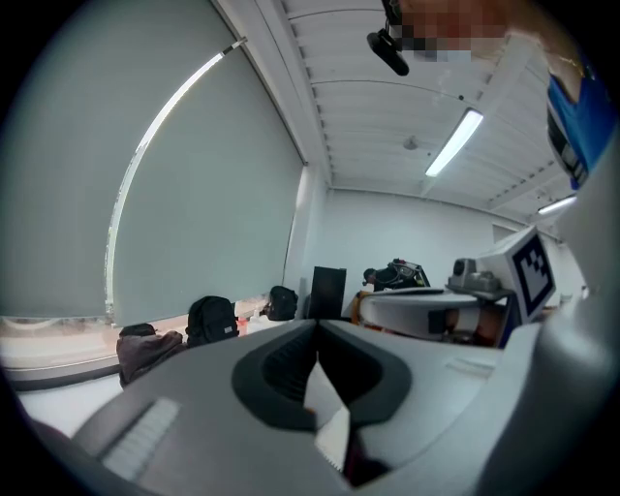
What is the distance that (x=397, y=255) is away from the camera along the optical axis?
8.683 ft

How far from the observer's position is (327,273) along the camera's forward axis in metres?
1.753

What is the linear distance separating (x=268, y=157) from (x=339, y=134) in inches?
48.28

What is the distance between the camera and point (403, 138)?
154.6 centimetres

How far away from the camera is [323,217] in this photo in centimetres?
283.1

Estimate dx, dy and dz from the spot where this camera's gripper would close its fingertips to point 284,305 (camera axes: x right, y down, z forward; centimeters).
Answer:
(-32.8, 60.4, 145.8)

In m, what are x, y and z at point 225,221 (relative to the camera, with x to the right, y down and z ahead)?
(-0.595, -0.179, 0.900)

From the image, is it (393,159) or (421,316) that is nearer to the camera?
(421,316)

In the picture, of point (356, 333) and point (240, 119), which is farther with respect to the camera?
point (240, 119)

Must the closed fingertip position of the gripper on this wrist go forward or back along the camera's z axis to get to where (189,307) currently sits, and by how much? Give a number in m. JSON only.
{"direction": "forward", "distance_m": 0.561}

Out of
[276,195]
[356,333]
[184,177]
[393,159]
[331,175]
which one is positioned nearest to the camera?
[356,333]

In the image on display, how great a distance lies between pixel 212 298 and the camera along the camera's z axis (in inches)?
30.38

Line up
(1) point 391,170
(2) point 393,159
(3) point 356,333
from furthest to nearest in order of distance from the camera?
(1) point 391,170, (2) point 393,159, (3) point 356,333

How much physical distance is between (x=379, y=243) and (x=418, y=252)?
2.759 feet

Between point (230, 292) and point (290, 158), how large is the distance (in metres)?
1.626

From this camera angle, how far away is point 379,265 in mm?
2685

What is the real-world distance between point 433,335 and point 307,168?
2393mm

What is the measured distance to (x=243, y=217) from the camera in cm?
107.5

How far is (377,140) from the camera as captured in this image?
1736 mm

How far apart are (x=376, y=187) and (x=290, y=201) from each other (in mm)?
1998

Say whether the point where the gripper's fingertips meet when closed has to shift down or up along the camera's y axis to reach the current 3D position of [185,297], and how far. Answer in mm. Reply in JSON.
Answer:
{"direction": "down", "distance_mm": 232}

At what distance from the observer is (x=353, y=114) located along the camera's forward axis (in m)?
1.403

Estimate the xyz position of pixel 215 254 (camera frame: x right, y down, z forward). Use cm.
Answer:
(-63.7, 4.4, 85.5)

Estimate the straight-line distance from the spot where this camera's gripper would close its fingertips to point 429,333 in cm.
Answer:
8.3

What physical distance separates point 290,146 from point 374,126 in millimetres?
1140

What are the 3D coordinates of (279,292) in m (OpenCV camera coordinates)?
(-0.387, 0.520, 1.639)

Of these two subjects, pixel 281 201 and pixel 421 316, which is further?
pixel 281 201
